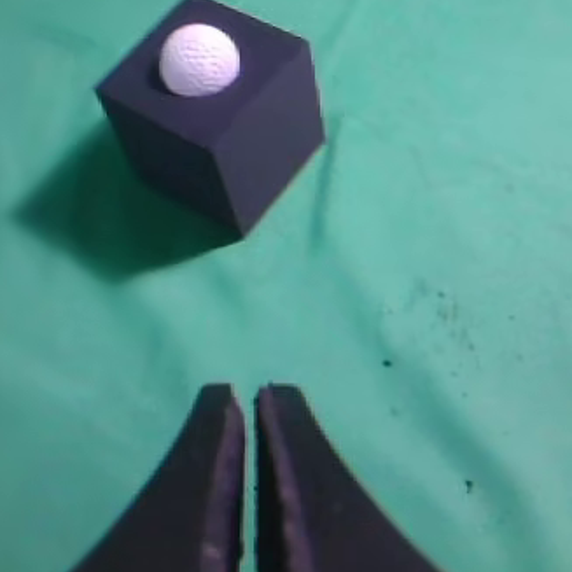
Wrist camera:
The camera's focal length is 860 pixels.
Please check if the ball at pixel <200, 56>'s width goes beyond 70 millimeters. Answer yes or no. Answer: No
